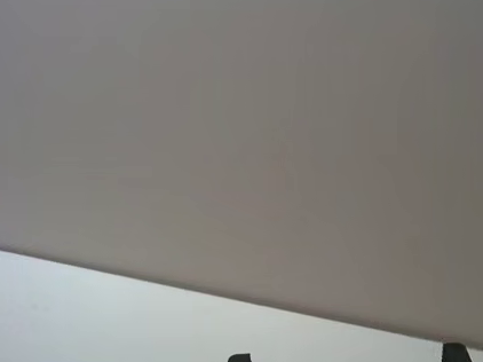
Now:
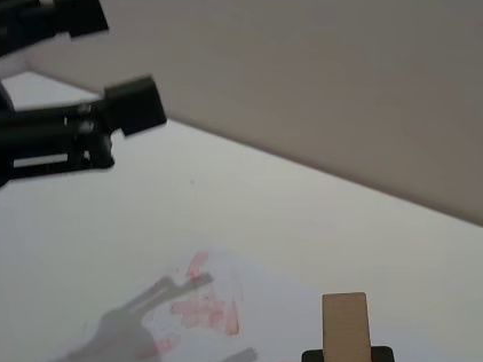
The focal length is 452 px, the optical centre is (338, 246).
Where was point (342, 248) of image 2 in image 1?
[191, 349]
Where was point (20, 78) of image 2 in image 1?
out of view
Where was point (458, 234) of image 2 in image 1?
[291, 325]
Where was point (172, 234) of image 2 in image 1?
[20, 358]
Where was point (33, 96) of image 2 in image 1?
out of view
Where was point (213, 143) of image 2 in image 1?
[67, 273]
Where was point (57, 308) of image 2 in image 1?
out of view
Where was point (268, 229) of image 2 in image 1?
[120, 342]
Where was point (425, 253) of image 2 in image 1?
[264, 344]
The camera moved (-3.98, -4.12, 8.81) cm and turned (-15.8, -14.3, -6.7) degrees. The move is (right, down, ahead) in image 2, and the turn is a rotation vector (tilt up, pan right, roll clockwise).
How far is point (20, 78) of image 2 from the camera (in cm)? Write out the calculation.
In image 1: out of view, so can't triangulate
Depth by eye ≈ 68.6 cm
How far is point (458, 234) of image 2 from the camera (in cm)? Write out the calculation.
In image 1: (291, 325)
Lens distortion: small
With the camera's turn undone = (291, 325) rotated by (15.8, 14.3, 6.7) degrees = (403, 200)
Disparity in x = 403 - 458 = -55 px
Pixels from centre = 403 - 338 = 65 px
Depth = (focal length * move right - pixels from centre * move ahead) / disparity = (452 * (-3.98) - 65 * 8.81) / (-55) = (-1798.96 - 572.65) / (-55) = -2371.61 / (-55) = 43.1 cm
